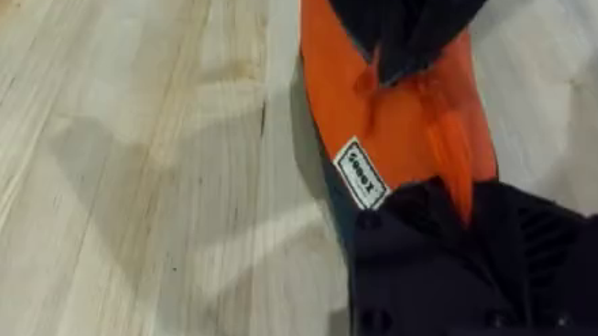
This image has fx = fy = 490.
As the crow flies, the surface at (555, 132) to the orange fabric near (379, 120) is 16 cm.
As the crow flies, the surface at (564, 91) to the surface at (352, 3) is 21 cm.
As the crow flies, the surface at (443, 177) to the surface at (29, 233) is 22 cm.
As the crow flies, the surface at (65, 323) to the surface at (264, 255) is 10 cm.
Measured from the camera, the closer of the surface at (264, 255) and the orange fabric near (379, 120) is the orange fabric near (379, 120).
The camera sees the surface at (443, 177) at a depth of 18 cm.
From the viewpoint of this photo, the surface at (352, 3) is 18 cm away.
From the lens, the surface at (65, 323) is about 25 cm away.
